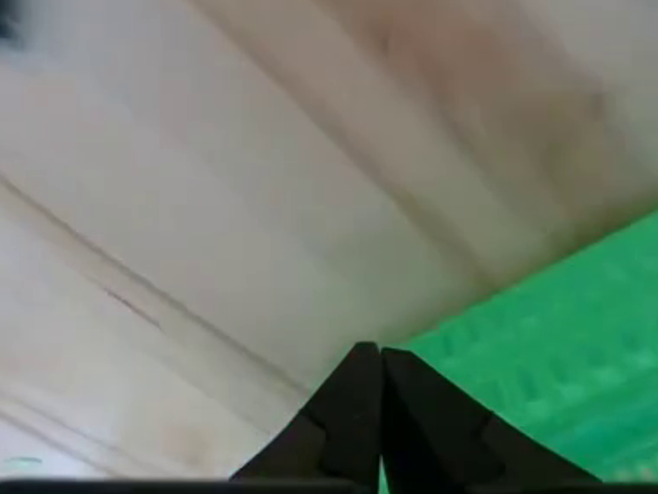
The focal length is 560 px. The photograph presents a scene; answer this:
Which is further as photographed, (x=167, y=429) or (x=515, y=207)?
(x=167, y=429)

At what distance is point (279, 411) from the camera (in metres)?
0.169

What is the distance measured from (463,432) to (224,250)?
86mm

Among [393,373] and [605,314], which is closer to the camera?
[393,373]

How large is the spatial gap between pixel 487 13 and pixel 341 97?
0.034 meters

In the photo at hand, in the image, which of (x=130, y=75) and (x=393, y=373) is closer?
(x=393, y=373)

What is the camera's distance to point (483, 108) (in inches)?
4.92

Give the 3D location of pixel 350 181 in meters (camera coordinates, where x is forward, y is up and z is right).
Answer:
(0.132, 0.015, 0.005)

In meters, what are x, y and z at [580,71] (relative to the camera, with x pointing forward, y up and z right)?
(0.122, 0.037, 0.054)

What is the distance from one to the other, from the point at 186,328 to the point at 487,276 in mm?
82

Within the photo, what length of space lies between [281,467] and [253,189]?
8.3 centimetres

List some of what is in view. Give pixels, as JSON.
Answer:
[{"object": "green basket", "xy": [620, 337]}]

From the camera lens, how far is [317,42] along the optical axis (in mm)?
116

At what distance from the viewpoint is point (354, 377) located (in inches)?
3.43

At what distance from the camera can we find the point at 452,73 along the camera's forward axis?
0.397ft

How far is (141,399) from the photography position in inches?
6.45

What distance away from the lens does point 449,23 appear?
0.116 m

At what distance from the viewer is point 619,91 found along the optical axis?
0.408 ft
